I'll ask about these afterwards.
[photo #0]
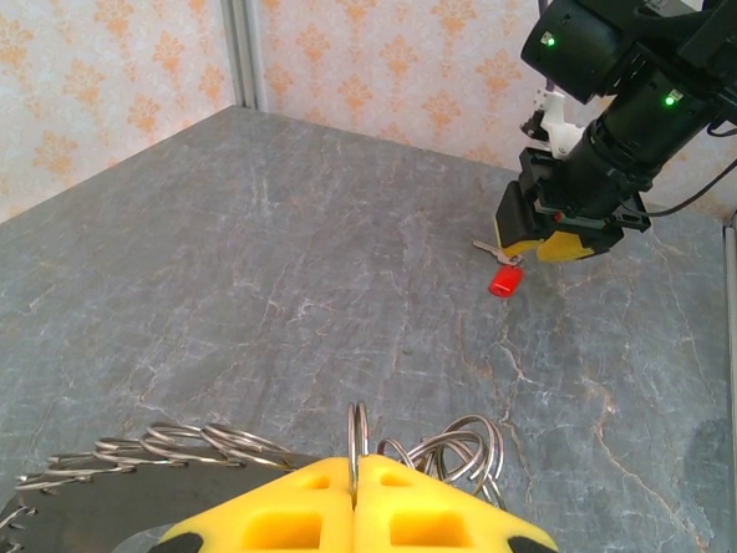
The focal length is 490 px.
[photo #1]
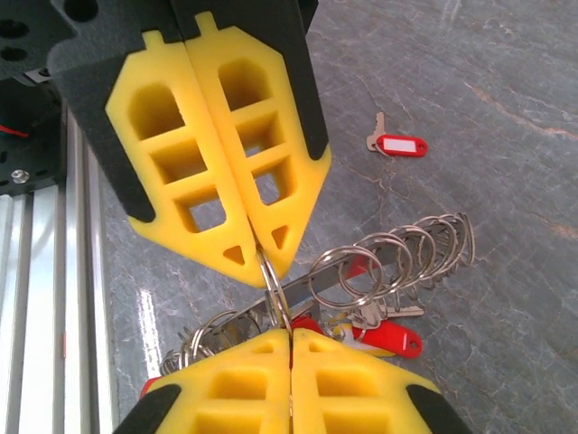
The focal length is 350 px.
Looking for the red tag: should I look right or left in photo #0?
Right
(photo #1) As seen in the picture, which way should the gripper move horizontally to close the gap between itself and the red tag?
Right
